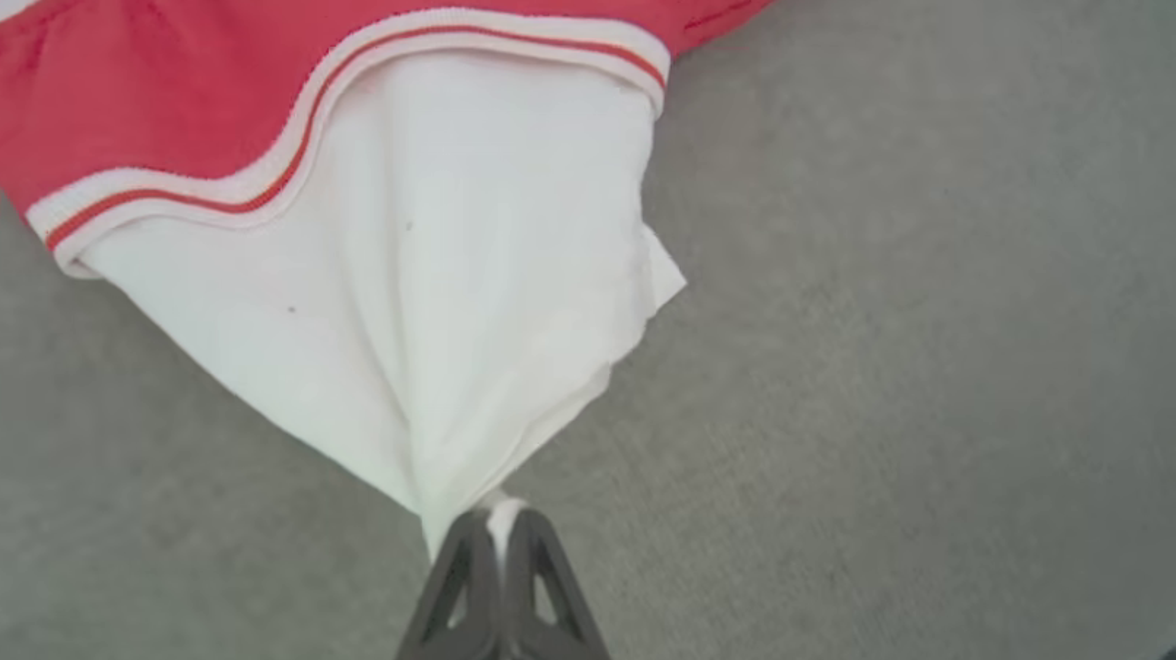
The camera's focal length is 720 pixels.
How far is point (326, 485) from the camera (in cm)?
19.7
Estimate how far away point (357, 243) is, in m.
0.17
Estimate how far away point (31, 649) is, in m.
0.18
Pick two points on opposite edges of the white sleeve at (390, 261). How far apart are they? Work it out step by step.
Actual size ≈ 12.1 cm
Endpoints: (266, 417), (551, 61)
Size in the image = √((551 - 266)² + (417 - 61)²) = 456 px
